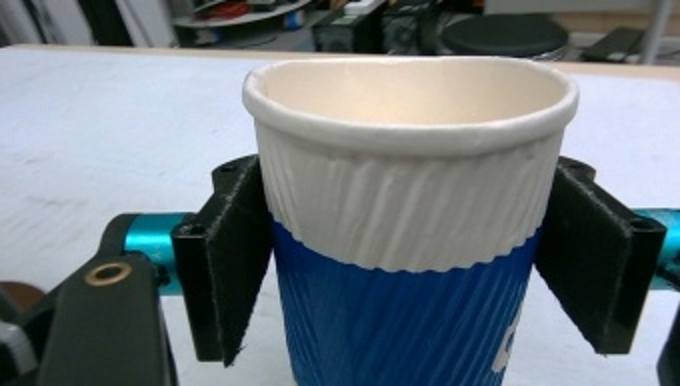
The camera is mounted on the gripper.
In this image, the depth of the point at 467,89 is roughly 10.4 cm.
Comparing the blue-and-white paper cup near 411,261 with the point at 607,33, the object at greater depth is the point at 607,33.
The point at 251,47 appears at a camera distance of 271.9 cm.
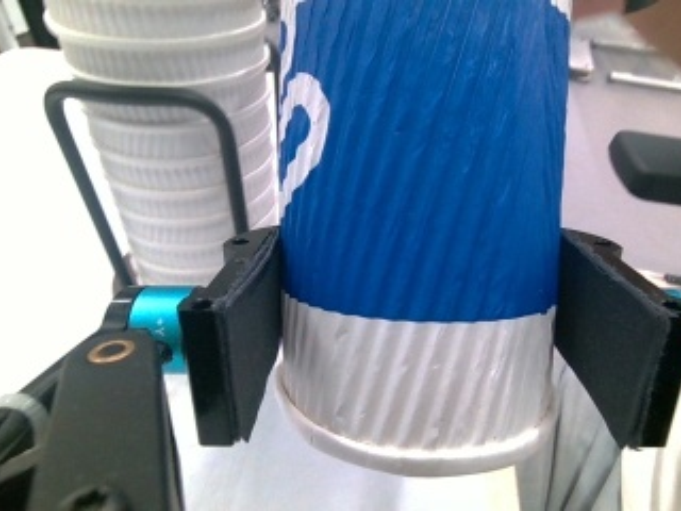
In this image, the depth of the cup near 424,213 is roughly 6.6 cm.
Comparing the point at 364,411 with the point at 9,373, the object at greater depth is the point at 9,373.
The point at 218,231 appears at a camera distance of 20.8 cm.
